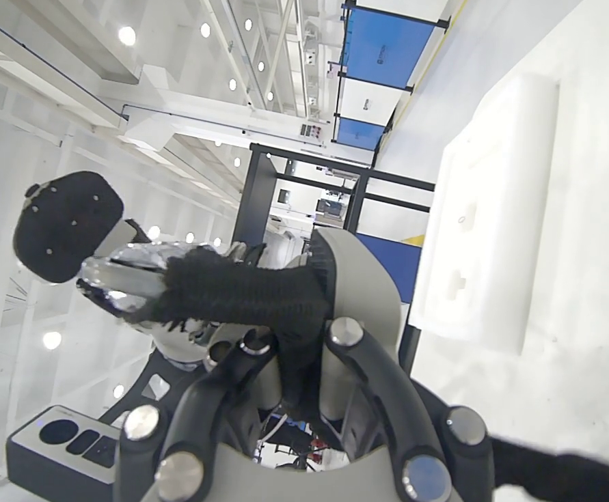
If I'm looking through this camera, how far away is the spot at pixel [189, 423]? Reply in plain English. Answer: It's roughly 2.8 inches from the lens.
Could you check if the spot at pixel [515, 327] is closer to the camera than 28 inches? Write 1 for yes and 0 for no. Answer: 1
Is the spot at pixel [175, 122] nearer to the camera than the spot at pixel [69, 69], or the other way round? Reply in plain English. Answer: I'd say the spot at pixel [69, 69].
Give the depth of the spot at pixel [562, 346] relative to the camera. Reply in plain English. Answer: It's 9.9 inches away.
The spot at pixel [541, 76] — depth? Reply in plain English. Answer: The depth is 13.3 inches.
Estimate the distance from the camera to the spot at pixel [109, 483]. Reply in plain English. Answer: 5.9 inches or so.
